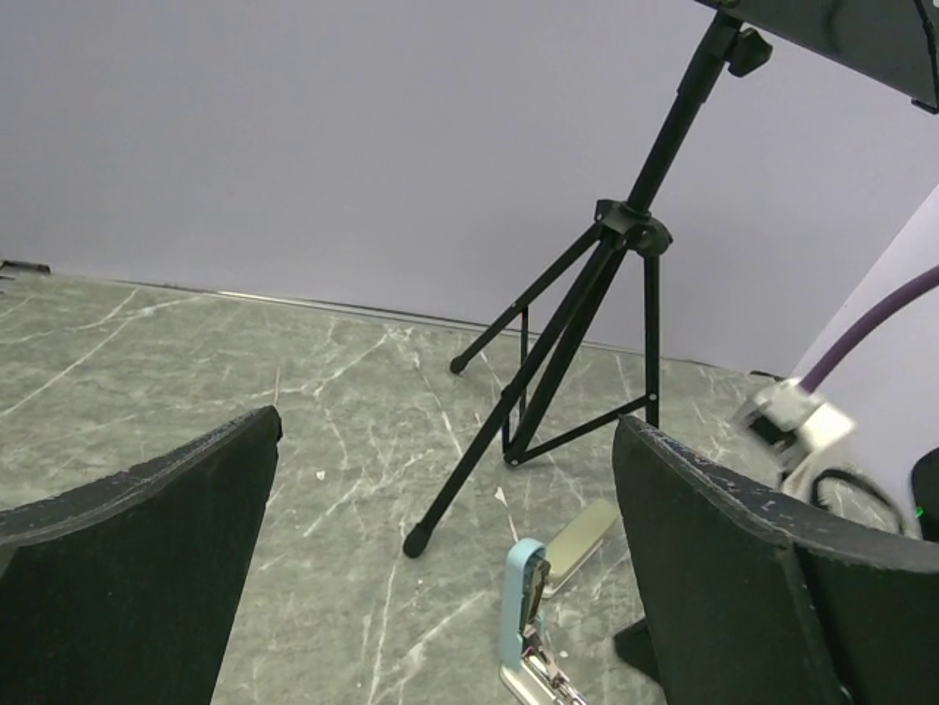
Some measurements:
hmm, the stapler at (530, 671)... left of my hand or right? Right
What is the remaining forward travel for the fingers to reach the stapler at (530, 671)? Roughly 7 millimeters
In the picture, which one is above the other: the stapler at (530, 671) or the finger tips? The finger tips
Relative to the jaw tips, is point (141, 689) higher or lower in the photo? Lower
